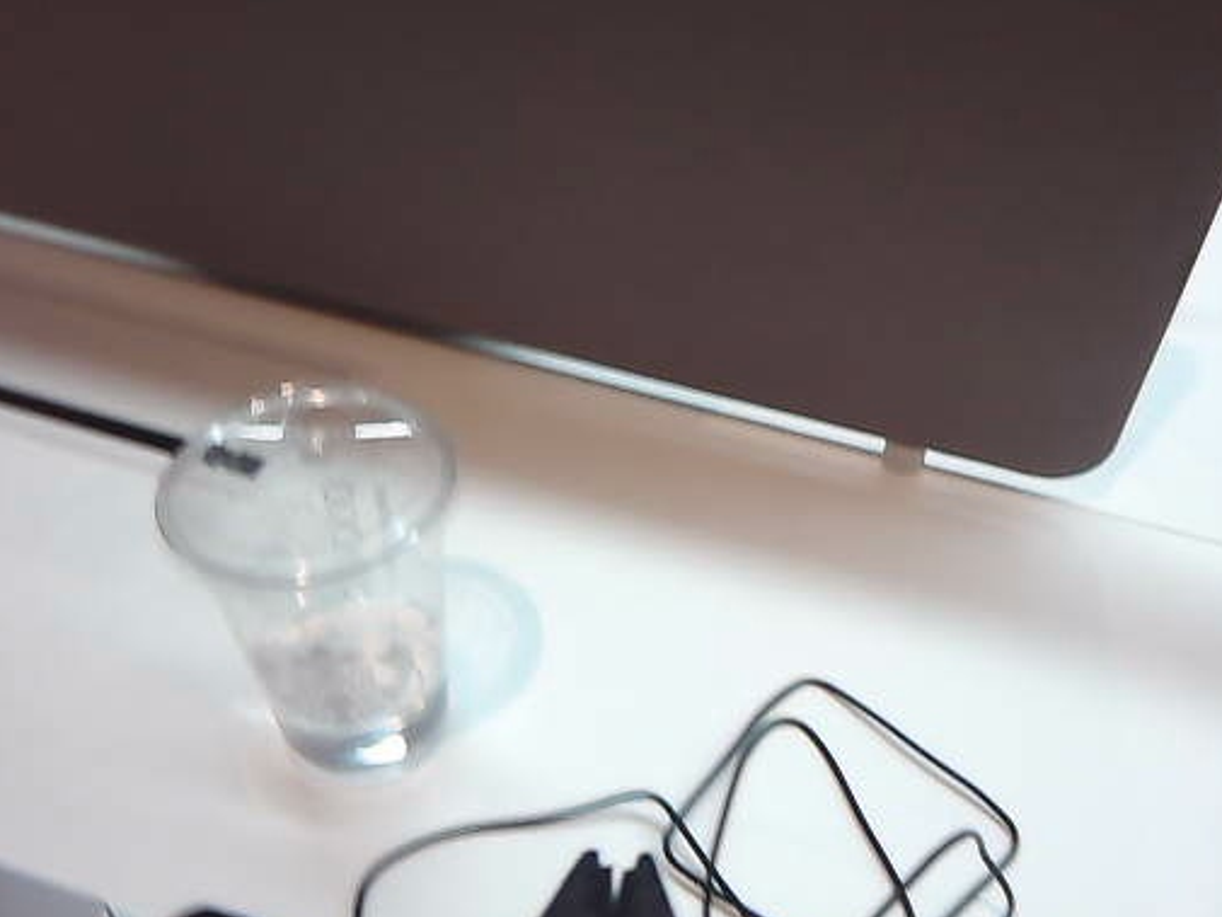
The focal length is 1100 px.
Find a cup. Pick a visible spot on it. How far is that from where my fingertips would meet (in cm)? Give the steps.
Where the fingertips would meet: pixel (622, 901), depth: about 9.6 cm
Cup: pixel (310, 494), depth: about 36.8 cm
Forward = object depth - fingertip depth = 36.8 - 9.6 = 27.2 cm
Right of the fingertips: about -12.9 cm
Down from the fingertips: about -3.0 cm
Distance = sqrt(forward^2 + right^2 + down^2) = sqrt(27.2^2 + (-12.9)^2 + (-3.0)^2) = 30.3 cm
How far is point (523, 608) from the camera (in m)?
0.524
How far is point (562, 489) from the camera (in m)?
0.584
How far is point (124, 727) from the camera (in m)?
0.462
